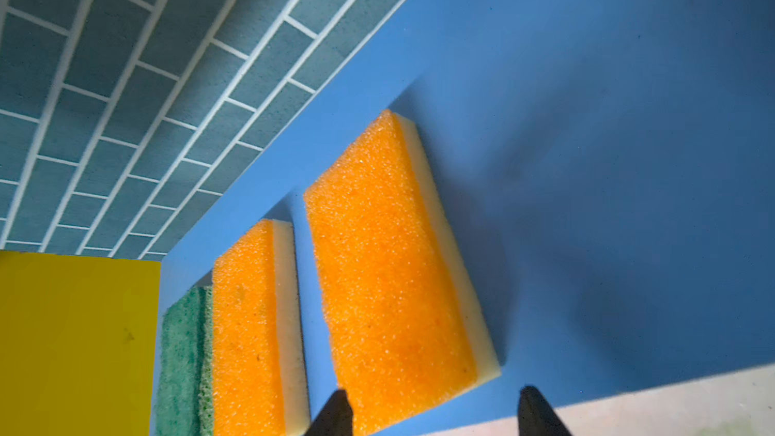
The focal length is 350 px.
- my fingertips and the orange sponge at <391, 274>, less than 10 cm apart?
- Yes
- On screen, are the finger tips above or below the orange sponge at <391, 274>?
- Below
